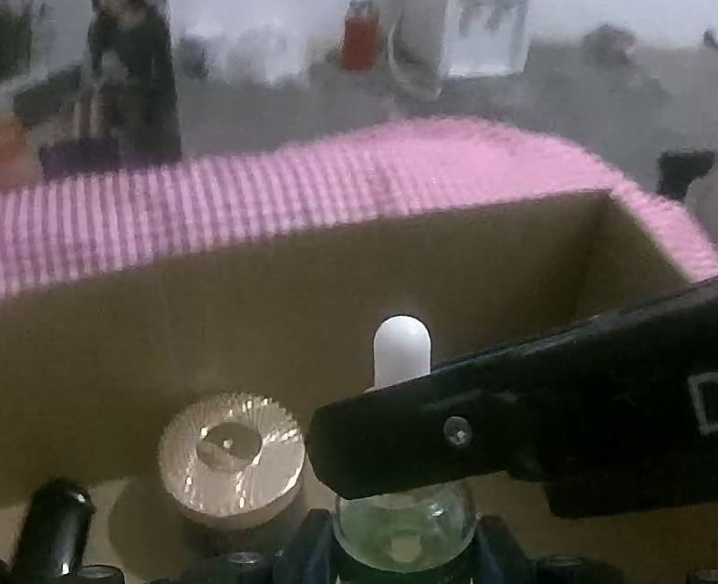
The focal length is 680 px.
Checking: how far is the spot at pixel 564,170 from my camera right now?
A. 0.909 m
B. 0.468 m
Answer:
B
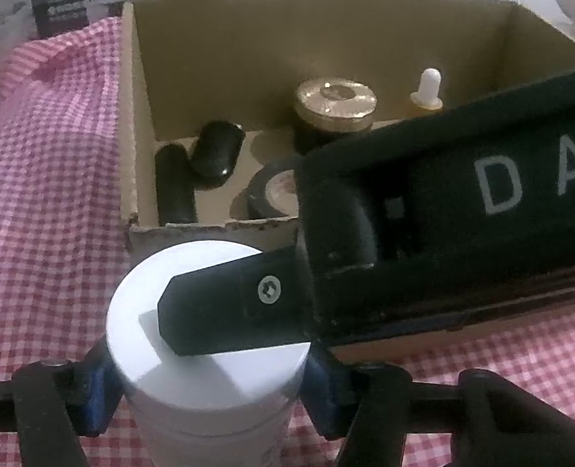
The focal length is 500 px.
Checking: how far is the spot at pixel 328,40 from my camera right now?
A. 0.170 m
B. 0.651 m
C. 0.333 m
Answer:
C
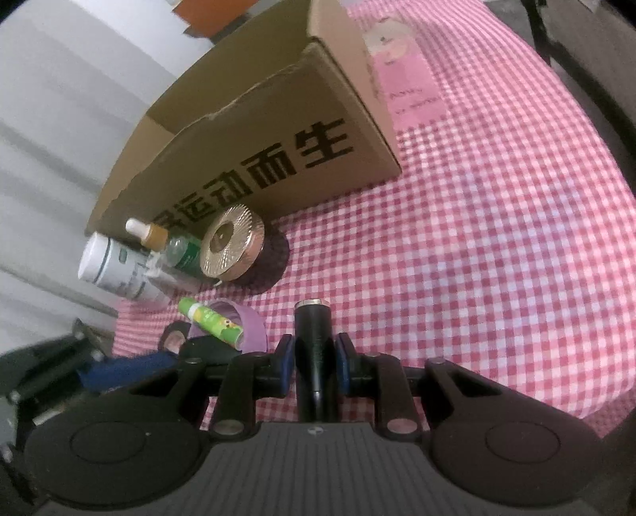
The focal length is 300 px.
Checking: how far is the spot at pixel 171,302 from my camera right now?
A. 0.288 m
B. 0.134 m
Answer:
A
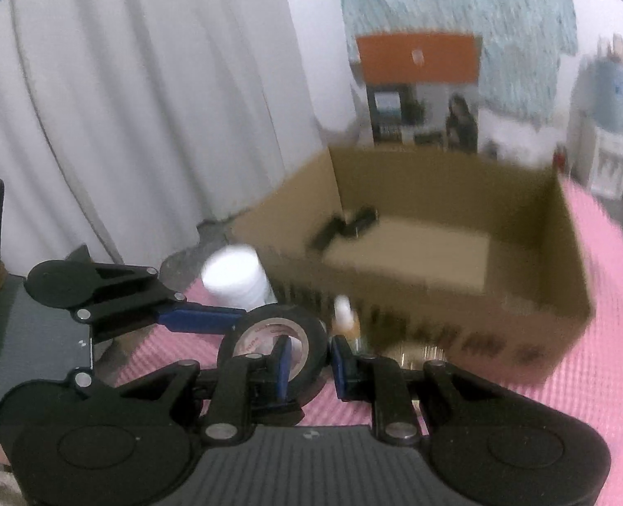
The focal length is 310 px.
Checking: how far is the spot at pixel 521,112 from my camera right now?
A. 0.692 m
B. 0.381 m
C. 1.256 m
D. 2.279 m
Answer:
C
